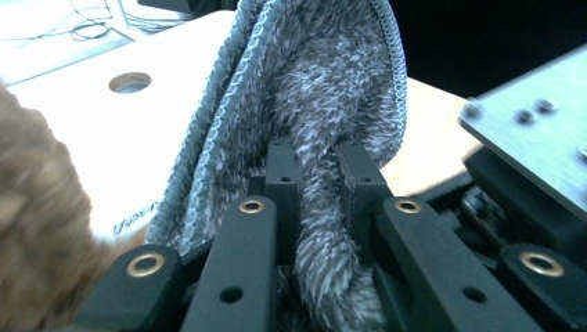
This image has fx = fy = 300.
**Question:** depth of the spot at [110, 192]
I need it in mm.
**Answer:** 249 millimetres, roughly.

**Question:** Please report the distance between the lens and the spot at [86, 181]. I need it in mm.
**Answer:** The camera is 256 millimetres from the spot at [86, 181].

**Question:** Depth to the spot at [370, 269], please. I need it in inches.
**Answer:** I'd estimate 3.2 inches.

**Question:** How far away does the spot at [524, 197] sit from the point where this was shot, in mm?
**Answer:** Roughly 101 millimetres from the viewpoint.

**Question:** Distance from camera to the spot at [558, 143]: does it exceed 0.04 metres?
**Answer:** Yes

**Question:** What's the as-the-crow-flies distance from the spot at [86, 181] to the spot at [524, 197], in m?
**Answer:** approx 0.299 metres

